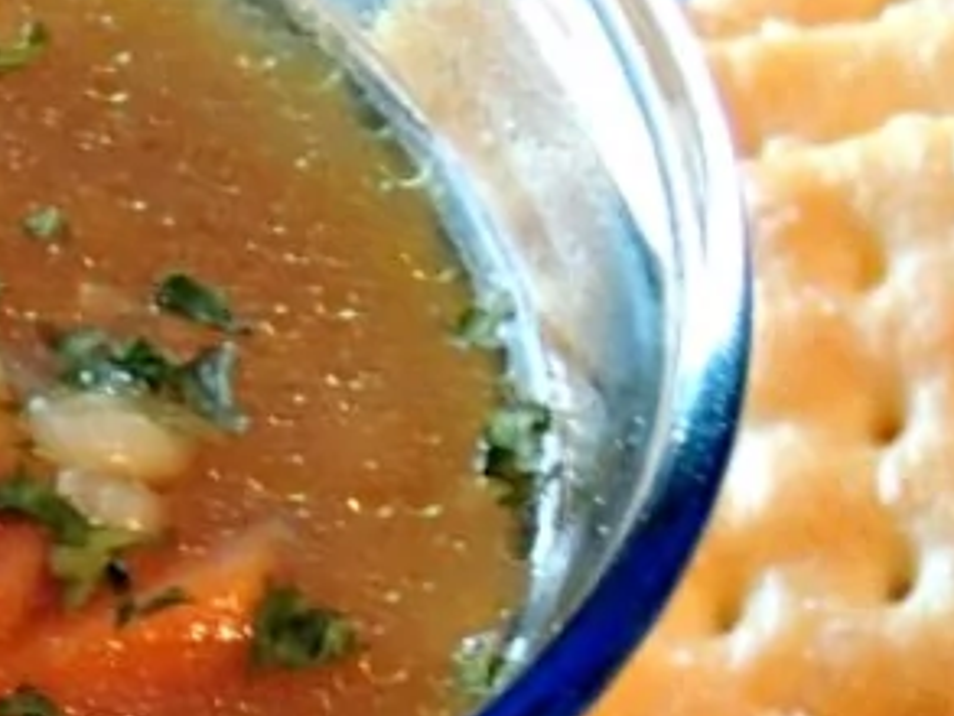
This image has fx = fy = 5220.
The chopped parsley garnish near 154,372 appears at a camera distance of 37.0 cm.
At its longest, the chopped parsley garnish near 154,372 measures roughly 1.4 cm.
